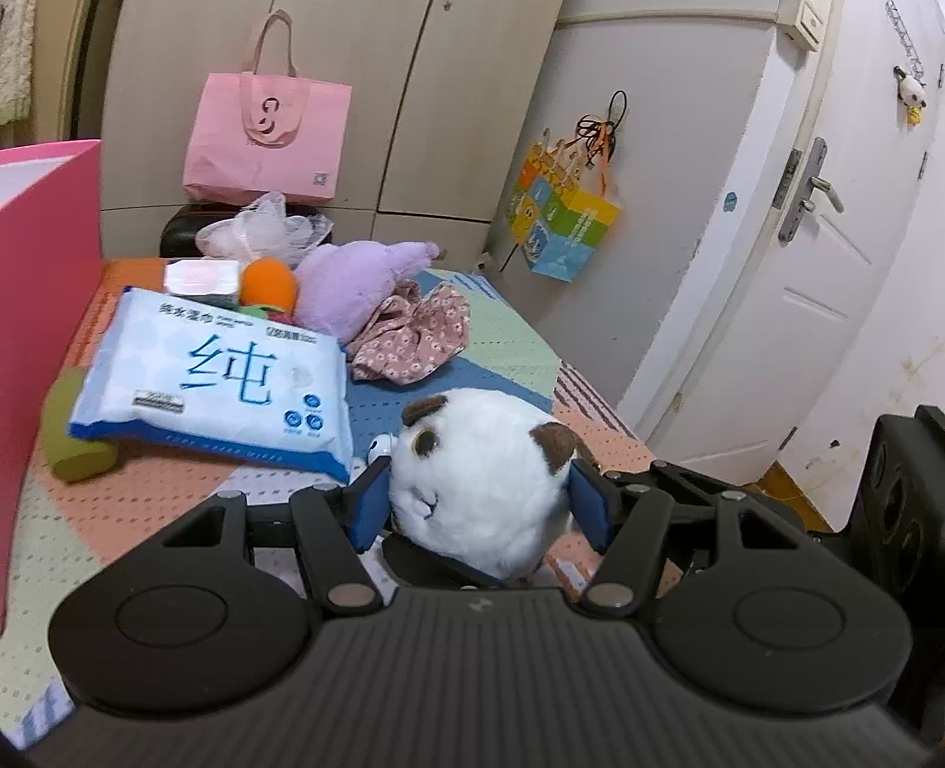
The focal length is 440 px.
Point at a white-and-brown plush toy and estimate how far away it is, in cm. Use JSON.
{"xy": [480, 465], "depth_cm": 13.6}
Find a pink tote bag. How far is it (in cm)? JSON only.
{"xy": [264, 132], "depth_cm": 70.5}
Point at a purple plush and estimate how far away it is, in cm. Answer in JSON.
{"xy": [342, 281], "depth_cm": 24.4}
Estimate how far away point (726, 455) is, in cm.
113.3
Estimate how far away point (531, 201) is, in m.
0.90
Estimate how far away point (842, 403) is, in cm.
113.8
